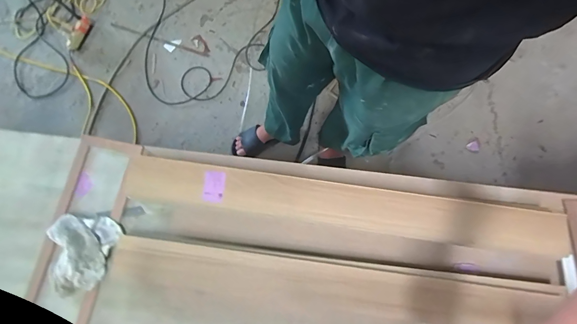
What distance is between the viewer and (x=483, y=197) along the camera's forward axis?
68.2 cm

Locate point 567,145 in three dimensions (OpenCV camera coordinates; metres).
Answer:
(1.166, -0.069, 1.366)

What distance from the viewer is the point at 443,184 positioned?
2.299ft

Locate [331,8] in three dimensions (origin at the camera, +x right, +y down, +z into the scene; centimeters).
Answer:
(5.9, -20.9, 44.6)

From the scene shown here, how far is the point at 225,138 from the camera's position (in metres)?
1.359

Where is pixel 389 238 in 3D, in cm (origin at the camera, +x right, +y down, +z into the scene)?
(21.2, 16.0, 68.5)

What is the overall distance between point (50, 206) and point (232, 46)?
3.284 feet

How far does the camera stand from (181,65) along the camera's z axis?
1.441 m

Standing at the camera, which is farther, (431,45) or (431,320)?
(431,320)

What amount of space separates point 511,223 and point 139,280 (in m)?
0.733

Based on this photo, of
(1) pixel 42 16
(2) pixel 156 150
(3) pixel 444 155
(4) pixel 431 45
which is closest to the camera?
(4) pixel 431 45

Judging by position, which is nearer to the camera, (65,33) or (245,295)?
(245,295)

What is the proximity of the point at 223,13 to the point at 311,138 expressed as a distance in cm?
70.9

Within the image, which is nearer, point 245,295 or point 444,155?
point 245,295

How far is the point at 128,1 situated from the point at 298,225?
1.411 meters

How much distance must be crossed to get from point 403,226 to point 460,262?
16.9 centimetres

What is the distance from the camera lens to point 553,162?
134.4 centimetres

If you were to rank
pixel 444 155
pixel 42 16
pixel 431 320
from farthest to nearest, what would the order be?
1. pixel 42 16
2. pixel 444 155
3. pixel 431 320

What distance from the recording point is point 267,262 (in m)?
0.624

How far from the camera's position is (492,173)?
1328 mm

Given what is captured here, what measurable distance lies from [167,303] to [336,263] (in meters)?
0.350

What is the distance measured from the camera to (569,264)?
0.652 meters

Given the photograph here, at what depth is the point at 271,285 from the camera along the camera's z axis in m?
0.633
